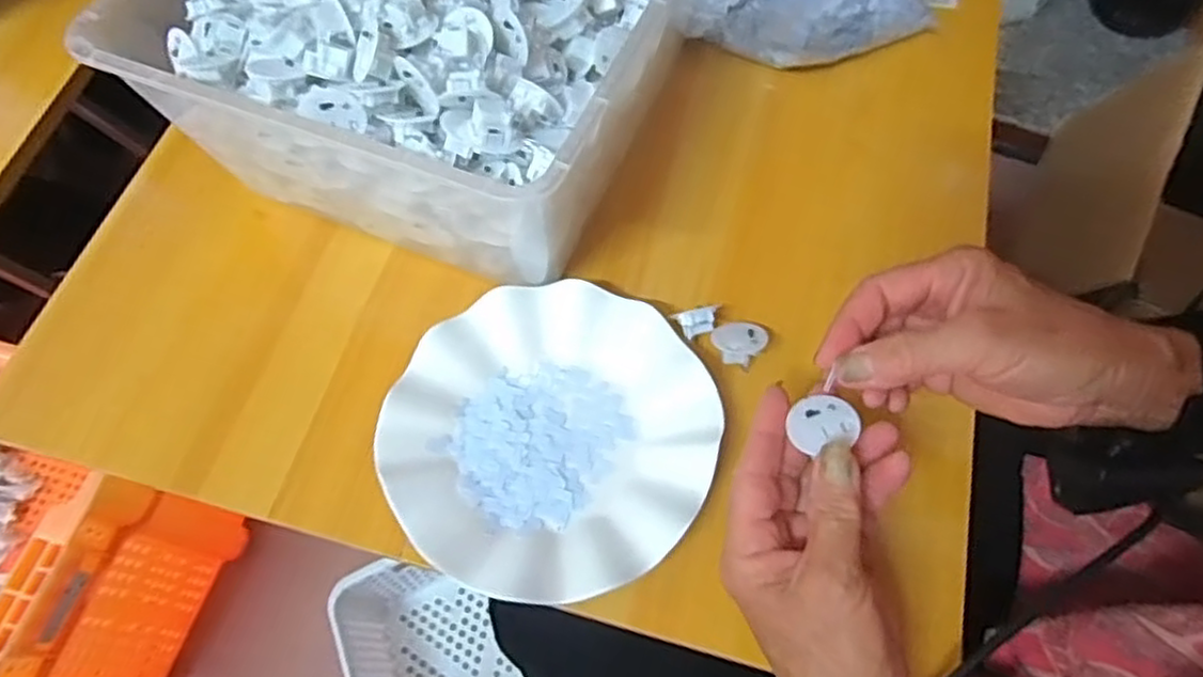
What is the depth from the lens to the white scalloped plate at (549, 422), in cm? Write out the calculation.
Edges: (373, 435), (723, 435)
Actual size parallel to the image plane ≈ 20.2 cm
Apparent size = 723 - 373 = 350 px
Focal length ≈ 730 px
Depth = focal length * actual size / apparent size = 730 * 20.2 / 350 = 42.1 cm
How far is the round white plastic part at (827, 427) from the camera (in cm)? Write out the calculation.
Edges: (785, 425), (862, 425)
Actual size parallel to the image plane ≈ 3.7 cm
Apparent size = 862 - 785 = 77 px
Depth = focal length * actual size / apparent size = 730 * 3.7 / 77 = 35.1 cm
